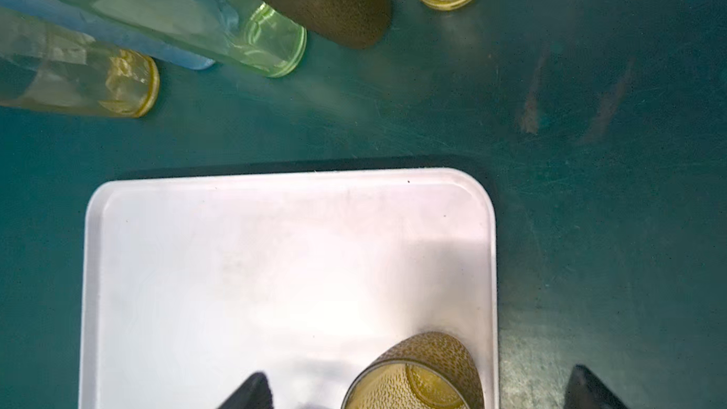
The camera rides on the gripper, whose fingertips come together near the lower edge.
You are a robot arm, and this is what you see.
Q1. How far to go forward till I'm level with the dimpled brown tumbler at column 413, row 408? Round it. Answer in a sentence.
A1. In the gripper's forward direction, the gap from the tips to the dimpled brown tumbler at column 413, row 408 measures 0.09 m.

